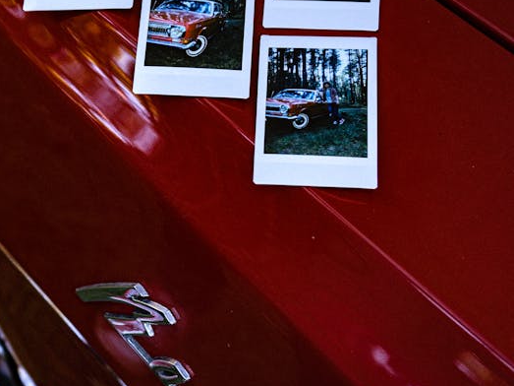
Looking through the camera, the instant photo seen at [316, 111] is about 85.8 centimetres away.
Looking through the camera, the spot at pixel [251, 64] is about 87.9 centimetres away.
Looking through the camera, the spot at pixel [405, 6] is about 87.4 centimetres away.
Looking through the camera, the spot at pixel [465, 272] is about 80.2 centimetres away.
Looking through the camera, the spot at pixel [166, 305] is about 84.5 centimetres away.
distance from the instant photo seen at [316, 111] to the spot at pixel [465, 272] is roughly 12.1 centimetres
